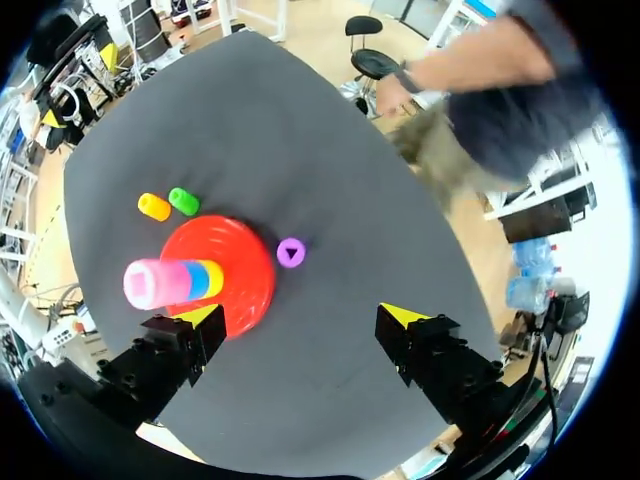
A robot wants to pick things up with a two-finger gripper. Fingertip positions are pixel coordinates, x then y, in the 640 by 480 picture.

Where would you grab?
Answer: [[270, 252], [311, 256]]

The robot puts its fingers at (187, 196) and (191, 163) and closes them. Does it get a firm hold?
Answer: No

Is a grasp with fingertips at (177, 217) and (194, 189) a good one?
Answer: Yes

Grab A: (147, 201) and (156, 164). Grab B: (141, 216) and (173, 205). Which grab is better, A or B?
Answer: B

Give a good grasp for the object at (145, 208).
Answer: [[150, 224], [163, 193]]

